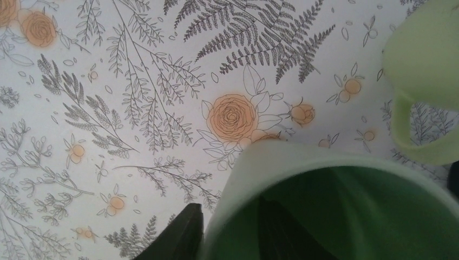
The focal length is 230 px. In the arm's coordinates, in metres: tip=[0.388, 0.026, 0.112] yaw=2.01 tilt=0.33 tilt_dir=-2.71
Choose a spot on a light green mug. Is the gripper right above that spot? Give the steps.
Light green mug: pixel (421, 49)
Going straight down, the gripper lands at: (236, 161)
Offset right in the image: about 0.102 m
Offset up in the image: about 0.074 m
Image right, in the arm's axes = (cos(yaw), sin(yaw)) = (cos(2.01), sin(2.01)) = (-0.425, 0.905)
Image up, in the arm's axes = (-sin(yaw), cos(yaw)) = (-0.905, -0.425)
Move = offset right * image right + offset up * image up = 0.102 * (-0.425, 0.905) + 0.074 * (-0.905, -0.425) = (-0.110, 0.061) m
Goal = tip + move = (0.388, 0.026) + (-0.110, 0.061) = (0.278, 0.087) m
Length of the move = sqrt((-0.110)^2 + 0.061^2) = 0.126 m
Lined up (within 0.02 m)? 0.126 >= 0.02, so no
